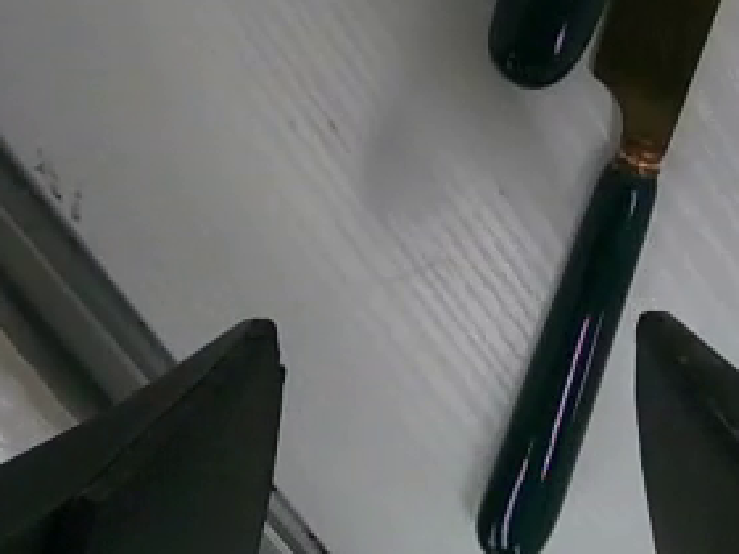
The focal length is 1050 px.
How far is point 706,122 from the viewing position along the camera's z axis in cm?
16.4

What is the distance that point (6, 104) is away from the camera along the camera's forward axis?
0.188m

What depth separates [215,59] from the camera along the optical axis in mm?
176

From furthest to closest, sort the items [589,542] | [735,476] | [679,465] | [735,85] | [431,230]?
1. [589,542]
2. [431,230]
3. [735,85]
4. [679,465]
5. [735,476]

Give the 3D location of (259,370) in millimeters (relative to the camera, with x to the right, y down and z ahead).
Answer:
(-14, 12, 138)

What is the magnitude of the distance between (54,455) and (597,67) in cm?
10.2

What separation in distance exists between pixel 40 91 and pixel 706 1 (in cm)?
11.3

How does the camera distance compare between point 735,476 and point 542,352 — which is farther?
point 542,352

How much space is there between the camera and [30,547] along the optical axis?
7.7 cm

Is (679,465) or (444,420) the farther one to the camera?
(444,420)

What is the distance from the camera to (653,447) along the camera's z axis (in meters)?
0.128

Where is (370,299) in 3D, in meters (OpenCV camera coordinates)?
(0.001, 0.004, 0.191)

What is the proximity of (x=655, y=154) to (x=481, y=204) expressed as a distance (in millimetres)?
31

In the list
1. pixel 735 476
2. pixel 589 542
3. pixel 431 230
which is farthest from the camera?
pixel 589 542

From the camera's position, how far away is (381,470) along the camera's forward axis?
0.208m

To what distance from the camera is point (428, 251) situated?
0.605 ft

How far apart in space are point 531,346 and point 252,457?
0.231ft

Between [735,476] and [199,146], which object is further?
[199,146]

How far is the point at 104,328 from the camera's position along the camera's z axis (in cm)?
20.5

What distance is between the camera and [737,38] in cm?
15.7

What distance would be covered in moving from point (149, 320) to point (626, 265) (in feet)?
0.295

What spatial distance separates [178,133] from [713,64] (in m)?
0.091

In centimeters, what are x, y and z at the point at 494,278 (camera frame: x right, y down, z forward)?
(2.2, 0.0, 18.4)
